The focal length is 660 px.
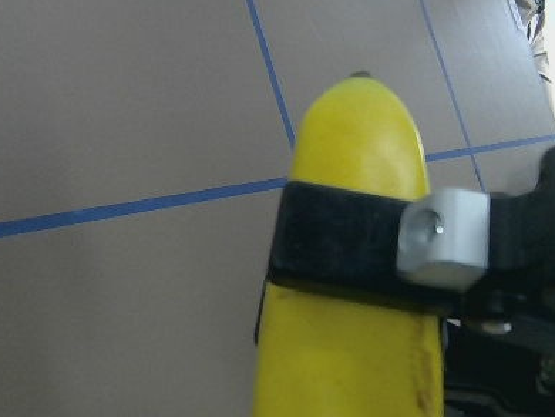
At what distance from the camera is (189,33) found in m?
0.63

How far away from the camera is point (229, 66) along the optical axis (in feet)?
2.15

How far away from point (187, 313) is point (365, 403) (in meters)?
0.40

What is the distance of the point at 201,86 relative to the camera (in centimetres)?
61.9

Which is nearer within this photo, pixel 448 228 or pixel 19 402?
pixel 448 228

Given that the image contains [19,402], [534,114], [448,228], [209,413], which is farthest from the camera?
[534,114]

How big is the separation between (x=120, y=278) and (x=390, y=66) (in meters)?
0.53

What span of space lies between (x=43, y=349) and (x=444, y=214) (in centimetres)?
37.1

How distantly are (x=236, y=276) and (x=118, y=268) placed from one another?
0.12m

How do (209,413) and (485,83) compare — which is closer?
(209,413)

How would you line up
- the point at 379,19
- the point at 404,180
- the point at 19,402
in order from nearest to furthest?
the point at 404,180
the point at 19,402
the point at 379,19

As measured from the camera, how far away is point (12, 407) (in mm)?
419

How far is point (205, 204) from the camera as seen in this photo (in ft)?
1.91

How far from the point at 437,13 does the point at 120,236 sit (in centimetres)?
72.0

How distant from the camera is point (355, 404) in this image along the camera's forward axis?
154 mm

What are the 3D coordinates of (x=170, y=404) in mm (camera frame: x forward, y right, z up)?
(503, -82, -150)

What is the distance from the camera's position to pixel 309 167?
18.5cm

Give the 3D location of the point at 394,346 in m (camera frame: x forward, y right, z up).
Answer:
(0.159, 0.028, -0.033)

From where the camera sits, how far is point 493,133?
1064mm

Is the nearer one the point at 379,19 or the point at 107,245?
the point at 107,245

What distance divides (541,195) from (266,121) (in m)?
0.55

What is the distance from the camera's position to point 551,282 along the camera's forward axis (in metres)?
0.13

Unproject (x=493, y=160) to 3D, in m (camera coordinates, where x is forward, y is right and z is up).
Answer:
(1.036, 0.337, 0.076)
